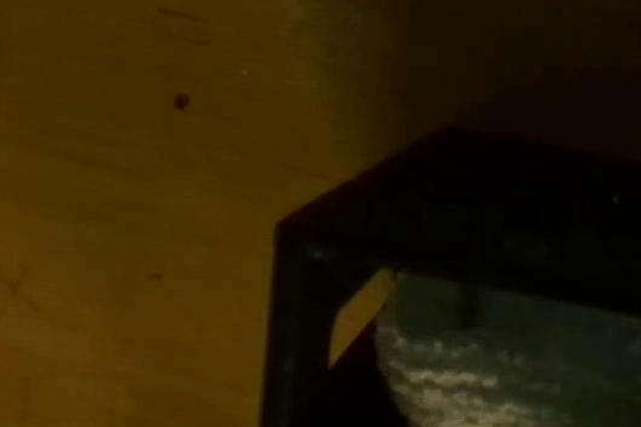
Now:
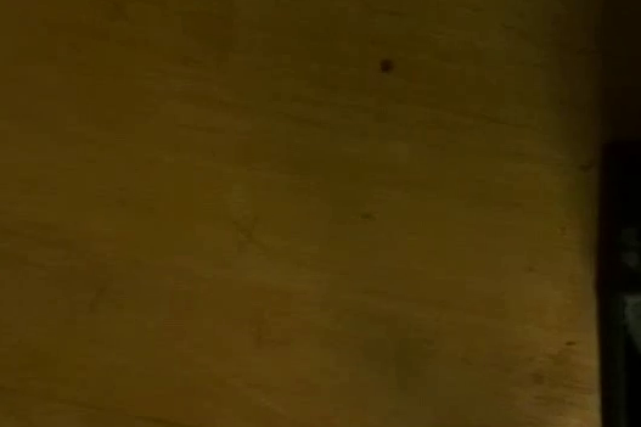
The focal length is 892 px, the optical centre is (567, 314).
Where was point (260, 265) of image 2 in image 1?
[29, 326]
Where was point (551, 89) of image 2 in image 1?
[373, 140]
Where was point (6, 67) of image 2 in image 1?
out of view
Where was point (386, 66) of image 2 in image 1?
[180, 100]
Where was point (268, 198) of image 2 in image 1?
[39, 247]
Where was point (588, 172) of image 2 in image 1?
hidden
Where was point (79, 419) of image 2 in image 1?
out of view
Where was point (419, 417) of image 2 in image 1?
out of view
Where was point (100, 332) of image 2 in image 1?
out of view
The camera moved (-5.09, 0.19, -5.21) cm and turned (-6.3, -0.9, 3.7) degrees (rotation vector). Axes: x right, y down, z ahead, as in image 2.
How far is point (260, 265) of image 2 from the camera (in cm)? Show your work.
In image 1: (29, 326)
Lens distortion: small
With the camera's turn undone = (29, 326) rotated by (6.3, 0.9, -3.7) degrees = (45, 262)
Disparity in x = 45 − 260 = -215 px
Pixels from centre = 45 − 567 = -522 px
Depth = (focal length × move right − pixels from centre × move ahead) ÷ disparity = (892 × (-5.09) − (-522) × (-5.21)) ÷ (-215) = (-4540.28 − 2719.62) ÷ (-215) = -7259.9 ÷ (-215) = 33.8 cm
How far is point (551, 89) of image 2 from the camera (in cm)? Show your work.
In image 1: (373, 140)
Lens distortion: small
With the camera's turn undone = (373, 140) rotated by (6.3, 0.9, -3.7) degrees = (368, 49)
Disparity in x = 368 − 551 = -183 px
Pixels from centre = 368 − 567 = -199 px
Depth = (focal length × move right − pixels from centre × move ahead) ÷ disparity = (892 × (-5.09) − (-199) × (-5.21)) ÷ (-183) = (-4540.28 − 1036.79) ÷ (-183) = -5577.07 ÷ (-183) = 30.5 cm
